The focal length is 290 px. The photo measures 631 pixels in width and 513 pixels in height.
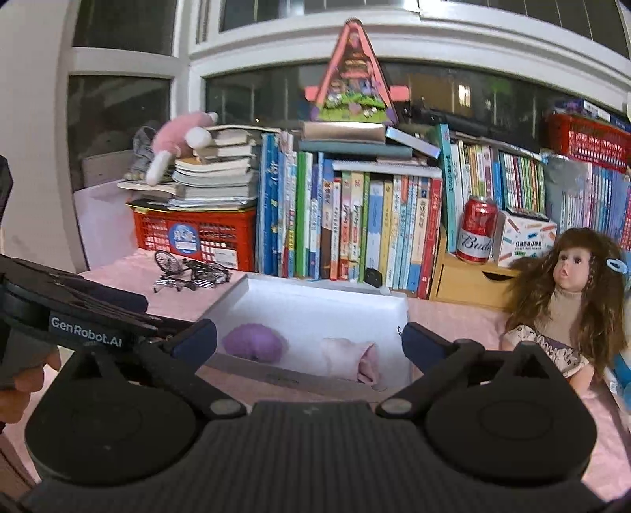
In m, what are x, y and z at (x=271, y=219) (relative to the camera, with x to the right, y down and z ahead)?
(-0.082, -0.062, 0.588)

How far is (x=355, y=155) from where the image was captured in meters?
0.527

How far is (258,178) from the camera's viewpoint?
561 mm

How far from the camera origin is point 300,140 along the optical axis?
539mm

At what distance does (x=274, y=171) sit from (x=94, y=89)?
21.01 inches

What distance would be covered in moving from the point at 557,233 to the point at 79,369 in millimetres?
643

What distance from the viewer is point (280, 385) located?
0.318 metres

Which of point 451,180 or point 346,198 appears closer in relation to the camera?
point 451,180

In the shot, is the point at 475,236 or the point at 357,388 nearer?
the point at 357,388

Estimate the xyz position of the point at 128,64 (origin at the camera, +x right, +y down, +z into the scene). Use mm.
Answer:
(-487, -494, 550)

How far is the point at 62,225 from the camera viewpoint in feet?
1.592

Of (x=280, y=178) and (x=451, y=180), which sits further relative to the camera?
(x=280, y=178)

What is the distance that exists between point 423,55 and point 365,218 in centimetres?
41.7

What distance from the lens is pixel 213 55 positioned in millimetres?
709

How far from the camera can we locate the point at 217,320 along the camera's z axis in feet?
1.455

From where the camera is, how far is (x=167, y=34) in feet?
2.119

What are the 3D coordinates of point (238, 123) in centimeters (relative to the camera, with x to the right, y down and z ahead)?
(-23.7, -40.8, 86.5)

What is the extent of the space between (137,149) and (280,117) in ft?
1.407

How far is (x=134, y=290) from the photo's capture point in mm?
525

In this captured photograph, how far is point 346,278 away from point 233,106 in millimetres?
661

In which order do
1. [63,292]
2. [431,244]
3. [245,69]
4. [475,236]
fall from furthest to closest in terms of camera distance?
1. [245,69]
2. [431,244]
3. [475,236]
4. [63,292]

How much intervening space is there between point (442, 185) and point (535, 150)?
23.8 cm

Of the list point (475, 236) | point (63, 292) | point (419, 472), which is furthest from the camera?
point (475, 236)
